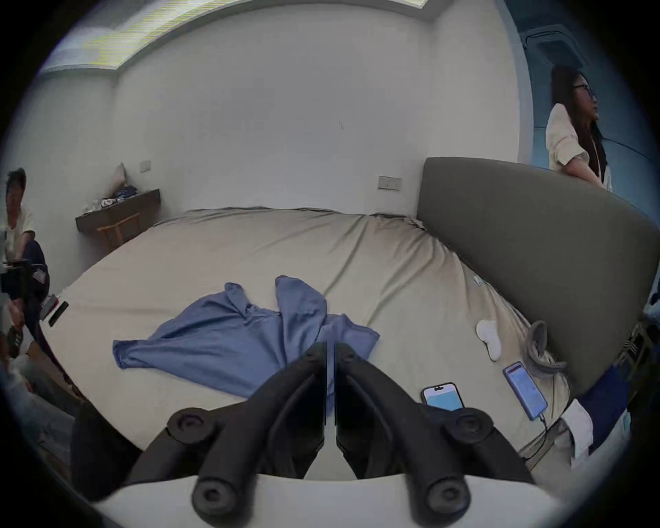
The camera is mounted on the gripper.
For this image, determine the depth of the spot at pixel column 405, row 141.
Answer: Around 1.168 m.
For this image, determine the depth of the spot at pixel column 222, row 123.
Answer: Around 1.075 m.
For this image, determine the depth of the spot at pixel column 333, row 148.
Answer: Around 1.215 m.
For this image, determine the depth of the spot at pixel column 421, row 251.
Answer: Around 0.866 m.
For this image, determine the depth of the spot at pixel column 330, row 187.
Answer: Around 1.351 m.
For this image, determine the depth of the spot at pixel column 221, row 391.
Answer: Around 0.270 m.
